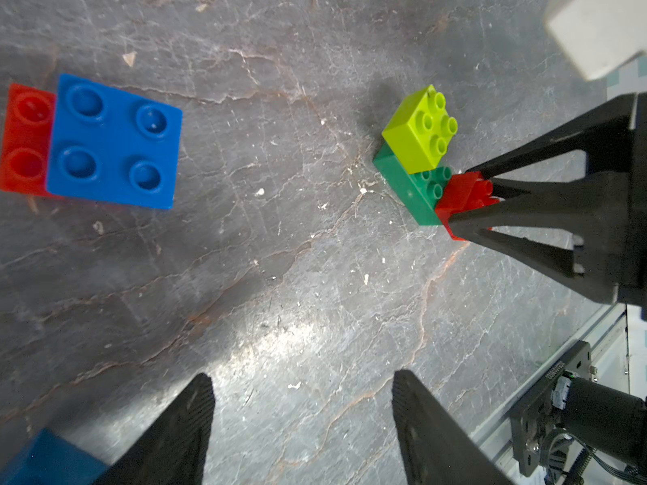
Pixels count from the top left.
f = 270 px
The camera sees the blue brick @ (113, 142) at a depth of 7.4 cm.
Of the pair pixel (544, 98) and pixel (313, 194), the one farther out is pixel (544, 98).
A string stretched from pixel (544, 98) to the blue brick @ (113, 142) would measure 43.1 cm.
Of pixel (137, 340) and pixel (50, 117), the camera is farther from pixel (137, 340).
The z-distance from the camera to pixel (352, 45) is 17.2 cm.
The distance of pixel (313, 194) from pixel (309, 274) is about 4.4 cm.
